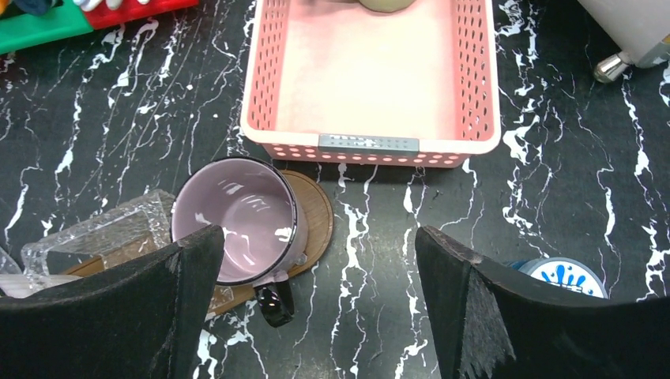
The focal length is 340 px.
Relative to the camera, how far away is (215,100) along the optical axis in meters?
0.380

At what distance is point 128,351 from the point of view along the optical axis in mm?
80

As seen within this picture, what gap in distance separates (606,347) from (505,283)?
3.1 cm

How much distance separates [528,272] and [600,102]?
234 millimetres

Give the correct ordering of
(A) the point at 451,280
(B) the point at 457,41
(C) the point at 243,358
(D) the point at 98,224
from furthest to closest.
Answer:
1. (B) the point at 457,41
2. (C) the point at 243,358
3. (D) the point at 98,224
4. (A) the point at 451,280

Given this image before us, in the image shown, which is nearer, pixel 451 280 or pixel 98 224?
pixel 451 280

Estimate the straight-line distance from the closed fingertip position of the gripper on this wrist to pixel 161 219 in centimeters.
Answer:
14.4

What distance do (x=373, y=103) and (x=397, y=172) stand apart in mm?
80

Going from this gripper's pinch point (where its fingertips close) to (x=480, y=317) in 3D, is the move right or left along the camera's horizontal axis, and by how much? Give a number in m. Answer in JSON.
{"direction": "right", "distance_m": 0.044}

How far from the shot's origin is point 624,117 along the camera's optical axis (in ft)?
1.177

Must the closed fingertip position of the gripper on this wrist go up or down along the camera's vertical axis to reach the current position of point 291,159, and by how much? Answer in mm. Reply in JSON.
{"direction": "up", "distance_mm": 52}

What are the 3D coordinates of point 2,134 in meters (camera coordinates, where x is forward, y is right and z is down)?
(0.379, -0.372, -0.065)

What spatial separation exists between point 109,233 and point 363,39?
317 millimetres

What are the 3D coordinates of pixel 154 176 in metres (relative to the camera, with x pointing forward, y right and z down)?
(0.361, -0.192, -0.018)

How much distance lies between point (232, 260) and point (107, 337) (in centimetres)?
23.0

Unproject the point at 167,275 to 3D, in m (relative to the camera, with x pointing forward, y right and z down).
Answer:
(0.099, -0.049, 0.024)

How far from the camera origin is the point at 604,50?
37.8cm

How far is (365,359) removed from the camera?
1.025 ft

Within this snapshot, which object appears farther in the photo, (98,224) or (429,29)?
(429,29)

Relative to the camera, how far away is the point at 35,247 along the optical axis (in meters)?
0.237

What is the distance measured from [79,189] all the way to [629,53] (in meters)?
0.565

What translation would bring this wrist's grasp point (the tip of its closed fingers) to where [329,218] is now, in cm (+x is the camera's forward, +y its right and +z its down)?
(16.7, 0.2, 0.6)

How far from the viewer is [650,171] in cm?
34.4

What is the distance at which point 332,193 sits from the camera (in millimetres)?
350

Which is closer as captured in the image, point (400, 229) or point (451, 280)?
point (451, 280)

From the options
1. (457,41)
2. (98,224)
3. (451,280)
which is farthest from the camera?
(457,41)

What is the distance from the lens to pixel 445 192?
346 mm
